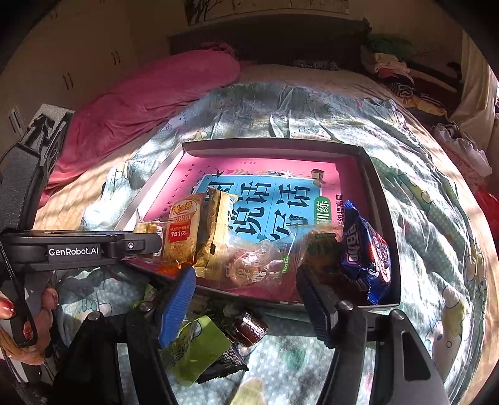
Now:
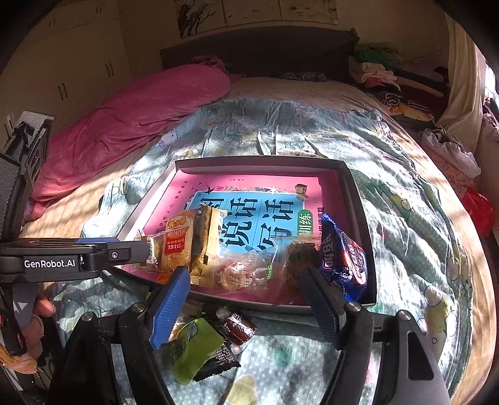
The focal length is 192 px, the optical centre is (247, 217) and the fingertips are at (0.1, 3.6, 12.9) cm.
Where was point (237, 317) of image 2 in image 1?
[247, 316]
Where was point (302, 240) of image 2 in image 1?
[321, 230]
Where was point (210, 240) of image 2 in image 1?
[218, 227]
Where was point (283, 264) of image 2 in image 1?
[300, 257]
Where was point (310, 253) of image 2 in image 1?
[331, 244]
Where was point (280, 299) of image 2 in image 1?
[296, 296]
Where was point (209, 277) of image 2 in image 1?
[216, 269]
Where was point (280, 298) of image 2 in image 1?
[295, 295]
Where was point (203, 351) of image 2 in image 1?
[208, 352]
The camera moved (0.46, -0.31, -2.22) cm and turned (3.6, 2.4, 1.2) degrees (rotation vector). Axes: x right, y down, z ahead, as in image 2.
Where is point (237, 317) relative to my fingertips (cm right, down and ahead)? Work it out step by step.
In image 1: (247, 316)
Lens distortion: too large to triangulate
Estimated depth ≈ 15.1 cm
Right of the camera ≈ -0.8 cm
Down from the camera ≈ 8.7 cm
Offset = (right, down, depth) - fingertips = (-0.8, 8.7, 15.1) - (0.1, 3.6, 12.9) = (-0.9, 5.1, 2.2) cm
Between the fingers? no
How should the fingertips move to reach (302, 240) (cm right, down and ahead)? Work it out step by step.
In image 1: (321, 230)
Lens distortion: too large to triangulate
Estimated depth ≈ 18.0 cm
Right of the camera ≈ 5.3 cm
Down from the camera ≈ 2.2 cm
Offset = (right, down, depth) - fingertips = (5.3, 2.2, 18.0) - (0.1, 3.6, 12.9) = (5.2, -1.4, 5.1) cm
Between the fingers? no
